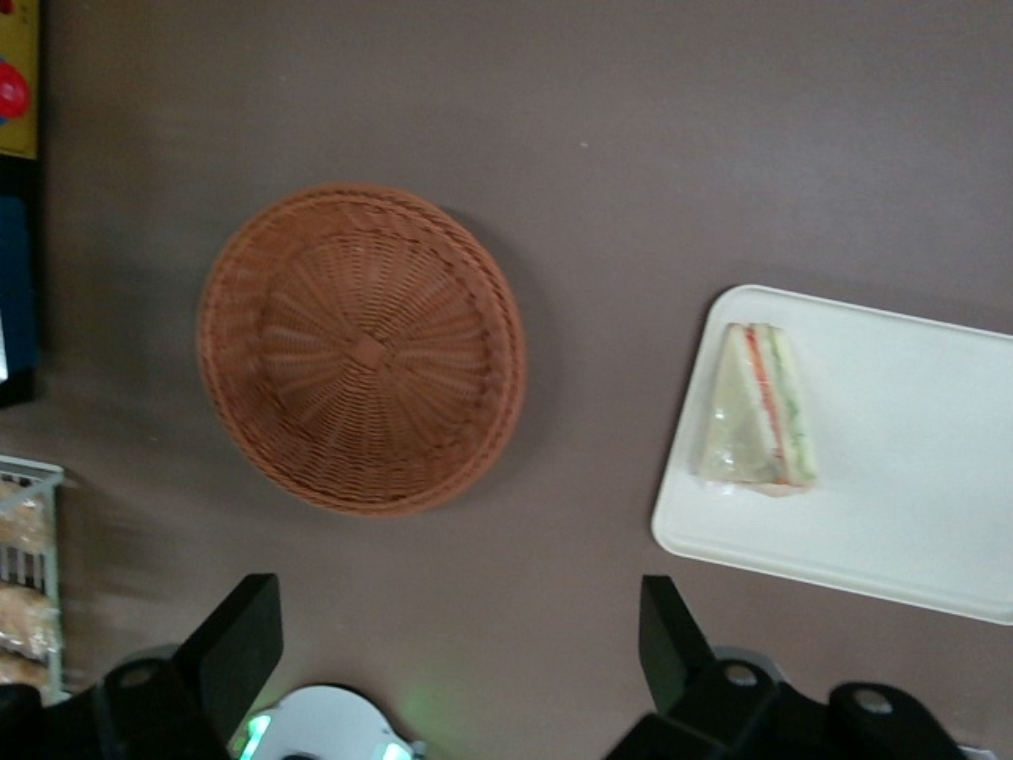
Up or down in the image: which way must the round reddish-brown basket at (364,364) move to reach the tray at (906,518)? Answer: Down
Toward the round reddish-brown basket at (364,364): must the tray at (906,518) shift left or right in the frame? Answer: Left
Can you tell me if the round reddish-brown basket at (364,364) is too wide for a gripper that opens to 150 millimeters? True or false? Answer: True
